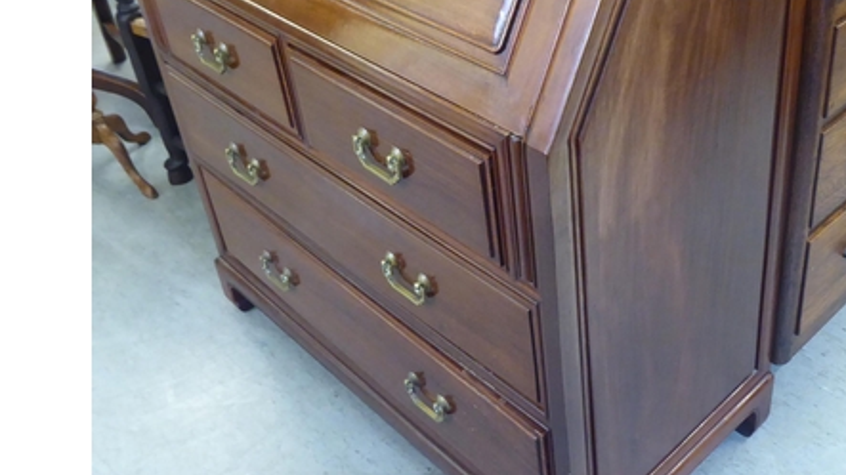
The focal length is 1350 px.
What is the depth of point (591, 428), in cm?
155.2
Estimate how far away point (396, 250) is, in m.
1.614
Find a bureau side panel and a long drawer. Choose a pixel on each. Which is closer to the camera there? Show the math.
Bureau side panel: pixel (692, 124), depth ≈ 147.6 cm
Long drawer: pixel (367, 241), depth ≈ 166.9 cm
Compare the depths: 147.6 < 166.9
Closer to the camera: bureau side panel
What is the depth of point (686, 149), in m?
1.486
